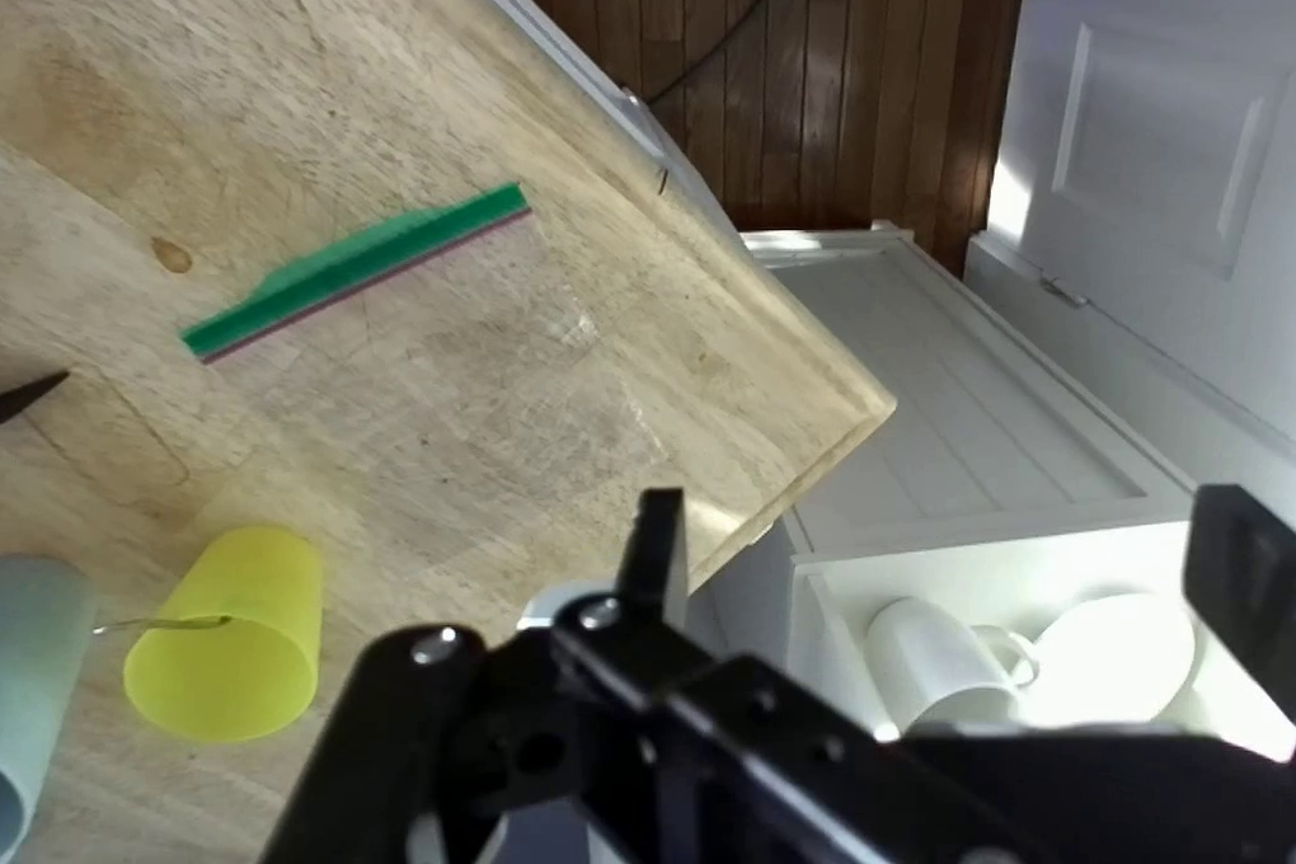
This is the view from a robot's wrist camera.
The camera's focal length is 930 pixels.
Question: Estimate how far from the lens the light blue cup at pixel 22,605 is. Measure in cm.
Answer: 43 cm

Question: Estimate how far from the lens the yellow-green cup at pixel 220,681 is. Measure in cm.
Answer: 44 cm

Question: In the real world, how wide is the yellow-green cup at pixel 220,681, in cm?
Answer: 8 cm

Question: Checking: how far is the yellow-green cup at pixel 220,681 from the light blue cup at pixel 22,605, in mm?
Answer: 92 mm

